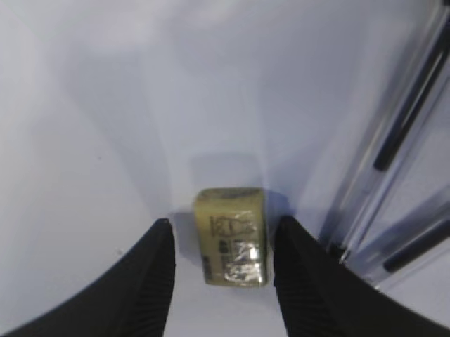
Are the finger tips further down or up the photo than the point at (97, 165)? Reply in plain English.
In the photo, the finger tips appear further down.
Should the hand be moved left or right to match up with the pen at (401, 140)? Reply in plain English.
To line up with the pen at (401, 140), the gripper must shift right.
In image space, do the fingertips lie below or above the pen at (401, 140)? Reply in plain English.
In the photo, the fingertips are below the pen at (401, 140).
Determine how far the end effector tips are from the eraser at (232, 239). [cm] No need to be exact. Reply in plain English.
The gap from the gripper tips to the eraser at (232, 239) is around 1 cm.
